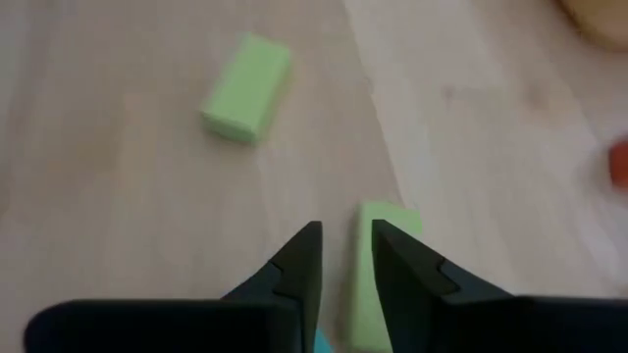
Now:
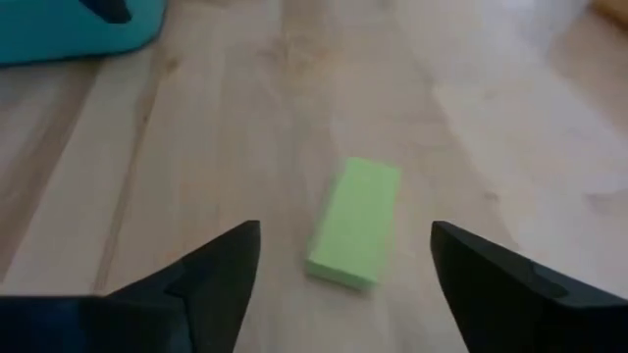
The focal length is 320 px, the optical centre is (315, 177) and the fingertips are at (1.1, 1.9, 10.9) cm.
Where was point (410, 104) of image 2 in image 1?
out of view
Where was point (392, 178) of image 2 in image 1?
[283, 56]
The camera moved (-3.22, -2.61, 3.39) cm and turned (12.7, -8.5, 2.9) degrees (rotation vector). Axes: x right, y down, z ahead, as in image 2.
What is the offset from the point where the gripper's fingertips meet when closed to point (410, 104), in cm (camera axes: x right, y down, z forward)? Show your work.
In image 1: out of view, so can't triangulate
Estimated depth ≈ 20.7 cm
Right of the camera = (x - centre x) · depth / focal length = (410 - 315) · 20.7 / 320 = 6.1 cm
Down from the camera = (y - centre y) · depth / focal length = (104 - 177) · 20.7 / 320 = -4.7 cm
From the fingertips = (right, down, depth) - fingertips = (6.1, -4.7, 20.7) - (1.1, 1.9, 10.9) = (5.0, -6.6, 9.8) cm
Between the fingers? no
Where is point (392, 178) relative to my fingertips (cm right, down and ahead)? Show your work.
In image 1: (283, 56)
Lens distortion: small
Corrected for the turn = (283, 56) rotated by (-12.7, 8.5, -2.9) degrees = (327, 133)
Disparity in x = 327 - 392 = -65 px
Pixels from centre = 327 - 315 = 12 px
Depth = (focal length · move right - pixels from centre · move ahead) / disparity = (320 · (-3.22) - 12 · 3.39) / (-65) = (-1030.4 - 40.68) / (-65) = -1071.08 / (-65) = 16.5 cm
Right of the camera = (x - centre x) · depth / focal length = (392 - 315) · 16.5 / 320 = 4.0 cm
Down from the camera = (y - centre y) · depth / focal length = (178 - 177) · 16.5 / 320 = 0.1 cm
From the fingertips = (right, down, depth) - fingertips = (4.0, 0.1, 16.5) - (1.1, 1.9, 10.9) = (2.9, -1.8, 5.6) cm
Between the fingers? no
